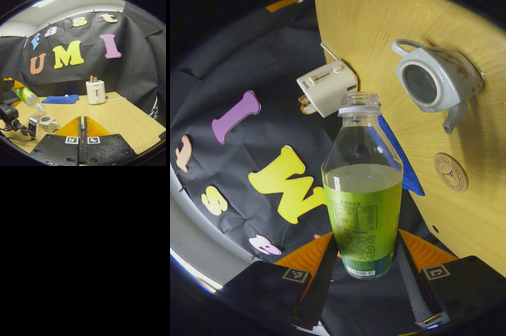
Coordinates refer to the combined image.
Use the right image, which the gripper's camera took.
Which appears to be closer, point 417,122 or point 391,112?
point 417,122

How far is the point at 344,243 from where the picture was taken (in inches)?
4.05

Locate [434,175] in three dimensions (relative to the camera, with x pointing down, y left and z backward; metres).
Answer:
(0.024, -0.276, -0.360)

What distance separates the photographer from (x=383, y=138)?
9.5cm

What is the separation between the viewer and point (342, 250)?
0.110 metres

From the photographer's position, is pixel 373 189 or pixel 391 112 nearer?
pixel 373 189

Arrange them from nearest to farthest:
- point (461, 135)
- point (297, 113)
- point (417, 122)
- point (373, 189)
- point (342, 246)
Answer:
point (373, 189), point (342, 246), point (461, 135), point (417, 122), point (297, 113)

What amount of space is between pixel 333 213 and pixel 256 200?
69.8cm

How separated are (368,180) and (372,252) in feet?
0.227

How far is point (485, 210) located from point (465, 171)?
132 millimetres

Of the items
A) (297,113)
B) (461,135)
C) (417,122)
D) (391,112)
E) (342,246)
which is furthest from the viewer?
(297,113)

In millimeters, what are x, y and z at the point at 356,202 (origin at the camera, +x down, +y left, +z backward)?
(23, -10, -85)

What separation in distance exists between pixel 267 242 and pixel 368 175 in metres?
0.945

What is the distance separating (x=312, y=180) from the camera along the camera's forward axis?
1.961 ft

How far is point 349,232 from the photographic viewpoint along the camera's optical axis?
0.094 m

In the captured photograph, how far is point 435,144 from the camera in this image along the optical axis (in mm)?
284

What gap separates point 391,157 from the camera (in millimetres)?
91

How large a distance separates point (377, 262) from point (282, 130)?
582 mm

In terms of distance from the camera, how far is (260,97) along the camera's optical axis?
1.703ft

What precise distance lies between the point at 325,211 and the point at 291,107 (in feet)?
1.728

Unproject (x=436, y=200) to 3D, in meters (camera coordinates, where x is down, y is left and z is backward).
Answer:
(0.133, -0.345, -0.426)

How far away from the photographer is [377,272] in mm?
105

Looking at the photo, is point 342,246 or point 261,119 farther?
point 261,119
